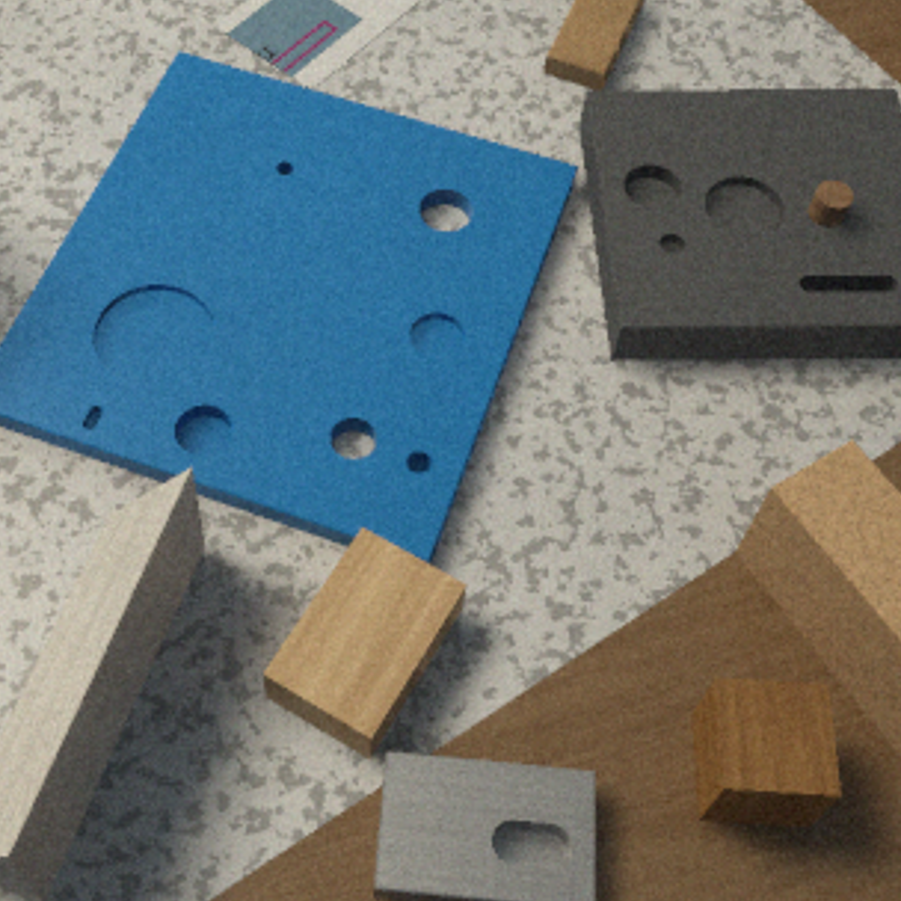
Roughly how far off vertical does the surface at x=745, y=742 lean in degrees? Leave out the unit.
90
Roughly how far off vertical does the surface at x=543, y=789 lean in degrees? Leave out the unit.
90
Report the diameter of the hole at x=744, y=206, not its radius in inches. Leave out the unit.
1
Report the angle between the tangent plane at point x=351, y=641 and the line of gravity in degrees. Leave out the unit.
90
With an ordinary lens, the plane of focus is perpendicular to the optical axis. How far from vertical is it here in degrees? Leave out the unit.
60
